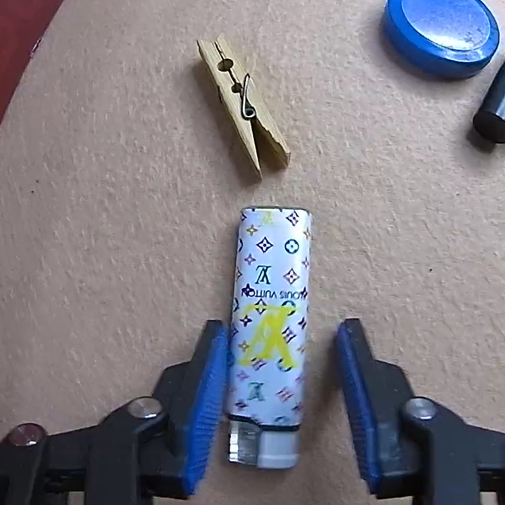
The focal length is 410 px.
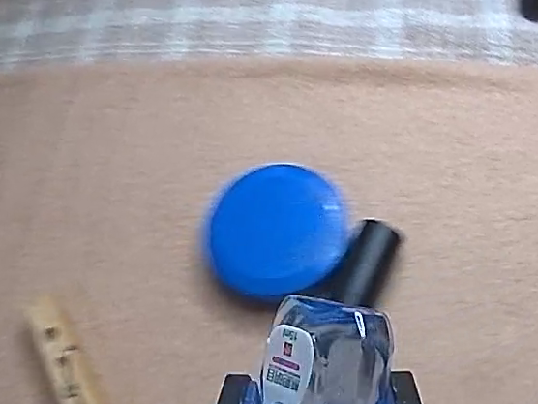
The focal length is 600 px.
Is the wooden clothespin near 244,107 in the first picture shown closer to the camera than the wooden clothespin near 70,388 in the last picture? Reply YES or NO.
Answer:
YES.
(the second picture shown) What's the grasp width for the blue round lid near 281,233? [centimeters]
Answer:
5
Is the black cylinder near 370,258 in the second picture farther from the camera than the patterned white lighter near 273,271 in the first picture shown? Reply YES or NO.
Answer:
YES.
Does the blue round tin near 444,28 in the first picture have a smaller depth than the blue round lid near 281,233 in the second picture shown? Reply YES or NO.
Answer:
YES.
